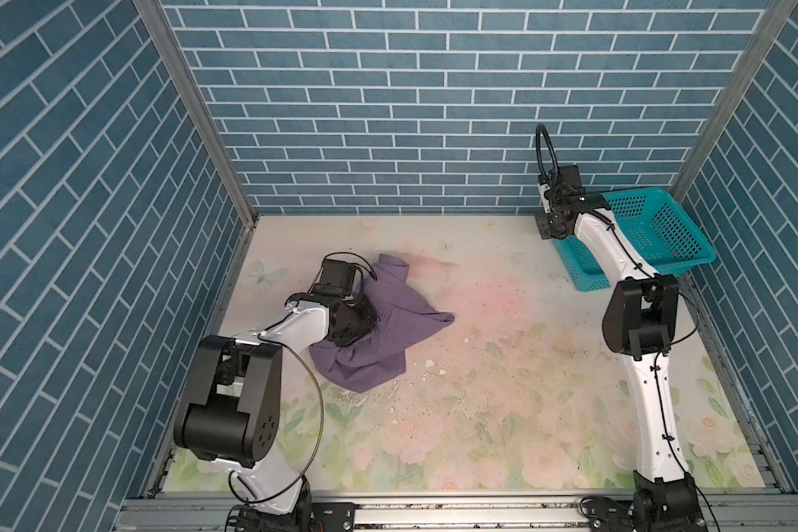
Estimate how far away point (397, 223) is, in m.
1.241
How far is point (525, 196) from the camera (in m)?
1.220
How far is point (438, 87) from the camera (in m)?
0.974
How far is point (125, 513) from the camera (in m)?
0.775
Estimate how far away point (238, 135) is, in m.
1.067
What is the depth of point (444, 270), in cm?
111.8
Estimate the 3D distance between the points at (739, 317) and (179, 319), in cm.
122.9
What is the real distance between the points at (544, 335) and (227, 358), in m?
0.688
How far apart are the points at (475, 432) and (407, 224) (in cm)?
59.6
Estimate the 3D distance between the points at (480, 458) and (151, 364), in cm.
66.5
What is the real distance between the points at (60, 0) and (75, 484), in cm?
73.3
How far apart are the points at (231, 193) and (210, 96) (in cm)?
27.4
